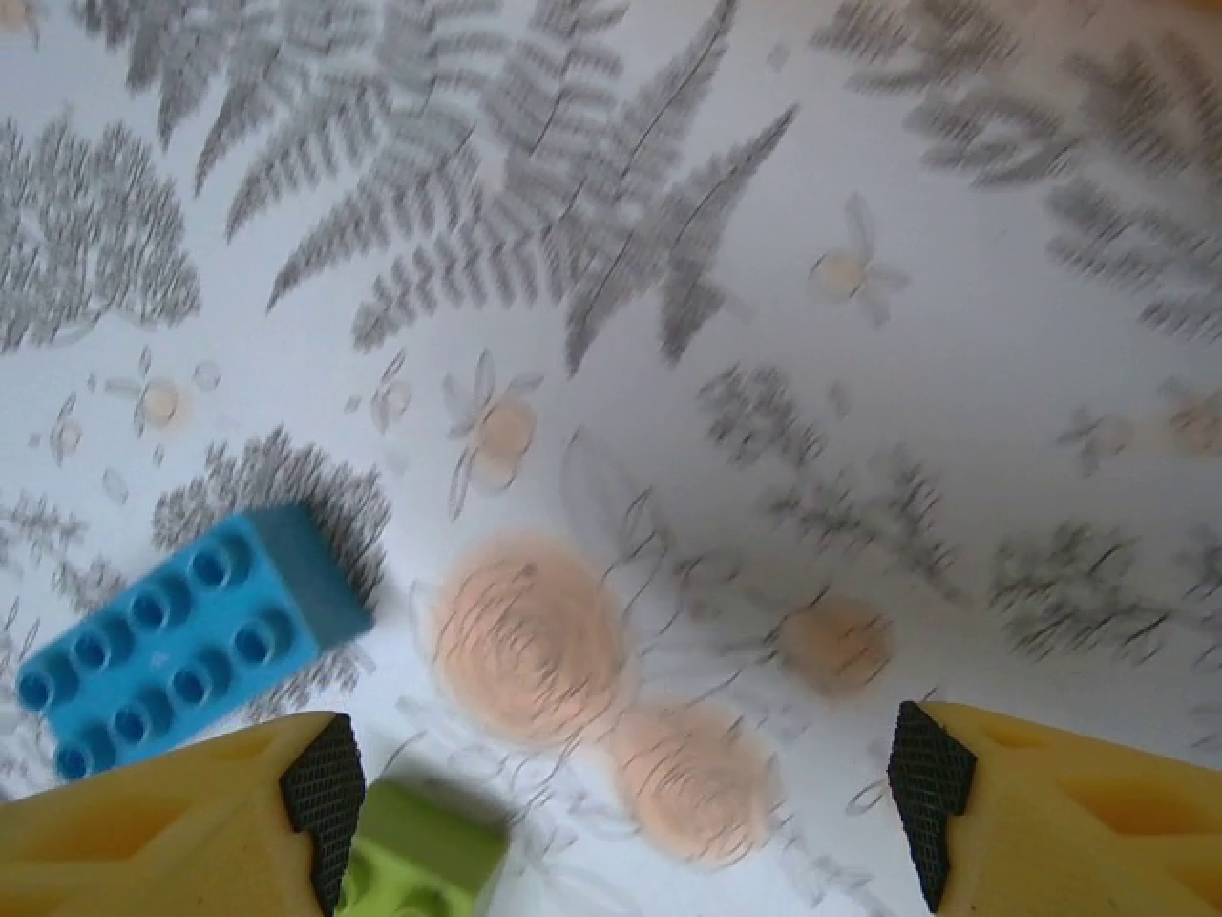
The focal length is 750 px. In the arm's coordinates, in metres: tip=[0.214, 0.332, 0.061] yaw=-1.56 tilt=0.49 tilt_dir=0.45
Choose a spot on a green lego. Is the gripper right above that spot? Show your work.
Green lego: at (422, 860)
Where the gripper would land: (679, 648)
Gap right in the image ~ -0.045 m
Gap up in the image ~ -0.037 m
Image right, in the arm's axes = (cos(yaw), sin(yaw)) = (cos(-1.56), sin(-1.56)) = (0.011, -1.000)
Image up, in the arm's axes = (-sin(yaw), cos(yaw)) = (1.000, 0.011)
Move = gap right * image right + gap up * image up = -0.045 * (0.011, -1.000) + (-0.037) * (1.000, 0.011) = (-0.037, 0.045) m
New position = tip + move = (0.214, 0.332) + (-0.037, 0.045) = (0.177, 0.377) m
Distance to move = sqrt((-0.037)**2 + 0.045**2) = 0.058 m
Lined up (within 0.02 m)? 0.058 >= 0.02, so no
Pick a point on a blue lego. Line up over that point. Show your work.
Blue lego: at (249, 602)
Where the gripper would land: (679, 648)
Gap right in the image ~ -0.078 m
Gap up in the image ~ 0.010 m
Image right, in the arm's axes = (cos(yaw), sin(yaw)) = (cos(-1.56), sin(-1.56)) = (0.011, -1.000)
Image up, in the arm's axes = (-sin(yaw), cos(yaw)) = (1.000, 0.011)
Move = gap right * image right + gap up * image up = -0.078 * (0.011, -1.000) + 0.010 * (1.000, 0.011) = (0.009, 0.078) m
New position = tip + move = (0.214, 0.332) + (0.009, 0.078) = (0.223, 0.410) m
Distance to move = sqrt(0.009**2 + 0.078**2) = 0.079 m
Already lined up (within 0.02 m)? 0.079 >= 0.02, so no
